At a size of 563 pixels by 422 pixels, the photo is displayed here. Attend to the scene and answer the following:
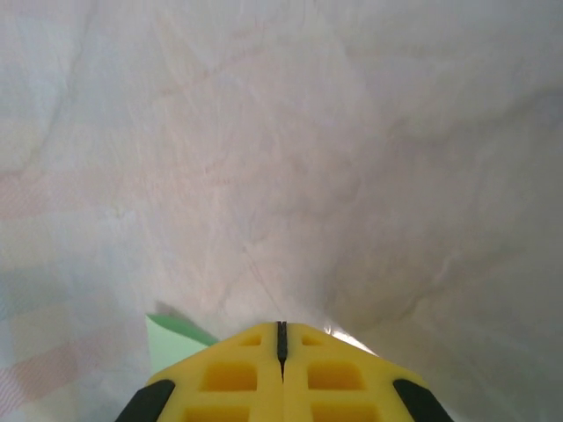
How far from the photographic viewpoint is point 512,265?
0.231 feet

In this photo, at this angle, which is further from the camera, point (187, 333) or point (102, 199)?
point (102, 199)

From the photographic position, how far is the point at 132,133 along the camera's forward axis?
0.147 metres

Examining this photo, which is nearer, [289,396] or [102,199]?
[289,396]

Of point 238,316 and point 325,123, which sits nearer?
point 325,123

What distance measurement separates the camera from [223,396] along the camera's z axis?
0.058 meters

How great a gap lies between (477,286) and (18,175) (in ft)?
0.942

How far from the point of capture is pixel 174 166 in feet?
0.436

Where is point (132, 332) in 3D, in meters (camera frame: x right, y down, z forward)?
(-0.074, 0.062, 0.176)

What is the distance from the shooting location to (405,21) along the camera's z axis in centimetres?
7.6

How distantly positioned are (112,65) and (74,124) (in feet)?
0.162

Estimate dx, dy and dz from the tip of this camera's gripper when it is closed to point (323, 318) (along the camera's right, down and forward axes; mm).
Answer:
(12, -4, 9)

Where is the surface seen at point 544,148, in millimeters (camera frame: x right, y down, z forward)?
(50, -12, 64)

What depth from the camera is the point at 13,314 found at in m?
0.308

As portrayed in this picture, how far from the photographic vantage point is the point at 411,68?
76mm

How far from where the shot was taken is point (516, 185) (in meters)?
0.068

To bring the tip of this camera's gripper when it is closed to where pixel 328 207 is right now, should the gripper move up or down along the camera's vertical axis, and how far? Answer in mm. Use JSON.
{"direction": "up", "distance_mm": 36}

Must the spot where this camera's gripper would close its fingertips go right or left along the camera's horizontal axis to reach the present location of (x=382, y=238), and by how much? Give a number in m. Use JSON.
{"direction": "right", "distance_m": 0.025}

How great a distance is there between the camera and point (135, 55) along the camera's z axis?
0.451ft

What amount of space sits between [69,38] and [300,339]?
17.9 centimetres

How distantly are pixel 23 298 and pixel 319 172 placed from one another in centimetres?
30.2

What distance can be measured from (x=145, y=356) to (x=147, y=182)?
0.292 ft

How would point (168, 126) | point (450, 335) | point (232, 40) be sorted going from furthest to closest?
point (168, 126) → point (232, 40) → point (450, 335)

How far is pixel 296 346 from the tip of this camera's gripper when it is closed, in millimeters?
18

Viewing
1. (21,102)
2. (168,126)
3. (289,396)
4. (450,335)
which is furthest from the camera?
(21,102)

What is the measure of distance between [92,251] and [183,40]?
5.01 inches

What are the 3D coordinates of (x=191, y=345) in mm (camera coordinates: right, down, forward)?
(-36, 55, 143)
